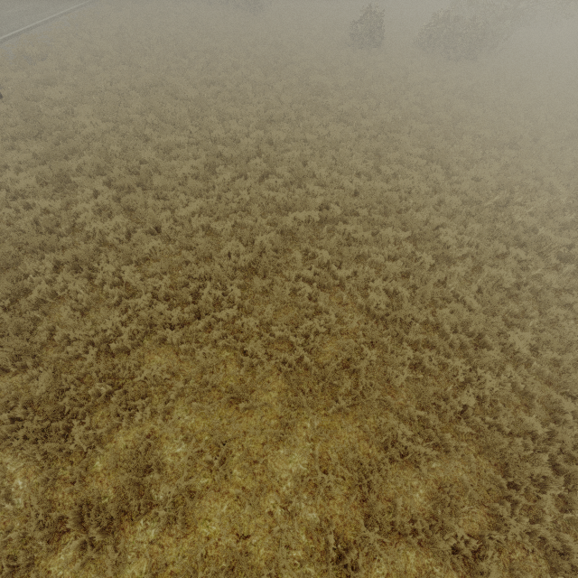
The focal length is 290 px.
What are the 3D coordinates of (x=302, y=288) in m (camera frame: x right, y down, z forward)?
(0.36, -0.01, 7.95)

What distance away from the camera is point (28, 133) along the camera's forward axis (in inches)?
441

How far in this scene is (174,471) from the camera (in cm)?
496

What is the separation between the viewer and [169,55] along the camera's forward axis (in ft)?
60.0

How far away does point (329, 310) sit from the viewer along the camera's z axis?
7.59 metres

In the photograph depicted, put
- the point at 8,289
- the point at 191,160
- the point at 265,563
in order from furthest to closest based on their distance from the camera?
the point at 191,160 → the point at 8,289 → the point at 265,563

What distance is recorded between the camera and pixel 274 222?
979 centimetres

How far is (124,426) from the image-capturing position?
18.5 ft

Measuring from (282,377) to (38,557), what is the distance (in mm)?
4686

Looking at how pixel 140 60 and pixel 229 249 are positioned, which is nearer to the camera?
pixel 229 249

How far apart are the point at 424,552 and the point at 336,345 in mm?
3972

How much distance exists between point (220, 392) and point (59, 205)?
753 cm

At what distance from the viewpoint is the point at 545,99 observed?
18.9 m

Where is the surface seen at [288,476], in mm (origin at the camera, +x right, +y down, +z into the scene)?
(-8, 3511, 5414)

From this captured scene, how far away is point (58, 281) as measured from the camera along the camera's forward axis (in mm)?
7250

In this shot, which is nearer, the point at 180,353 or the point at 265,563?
the point at 265,563

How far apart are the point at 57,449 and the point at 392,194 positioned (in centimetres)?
1152

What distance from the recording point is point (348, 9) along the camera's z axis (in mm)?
33906

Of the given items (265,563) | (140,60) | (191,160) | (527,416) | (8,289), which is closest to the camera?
(265,563)

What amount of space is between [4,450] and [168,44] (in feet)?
80.7

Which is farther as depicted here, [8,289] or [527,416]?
[8,289]

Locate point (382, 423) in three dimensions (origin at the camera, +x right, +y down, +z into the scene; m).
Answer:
(1.87, 2.68, 5.77)
